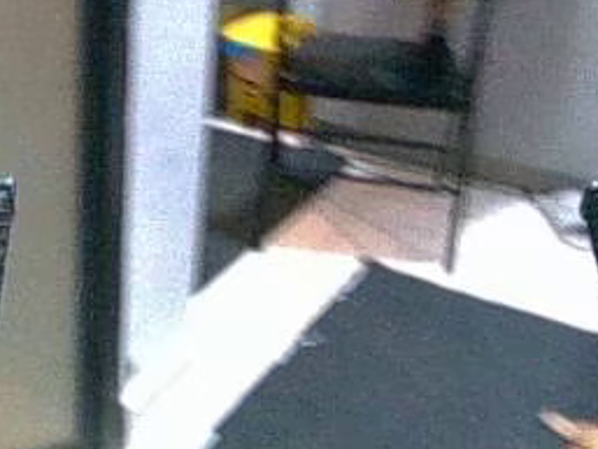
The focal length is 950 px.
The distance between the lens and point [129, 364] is 1.31 m.
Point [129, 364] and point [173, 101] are 0.37 m apart.
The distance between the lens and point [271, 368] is 1.55 m.
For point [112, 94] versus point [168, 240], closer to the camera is point [112, 94].
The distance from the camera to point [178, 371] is 1.46 m.
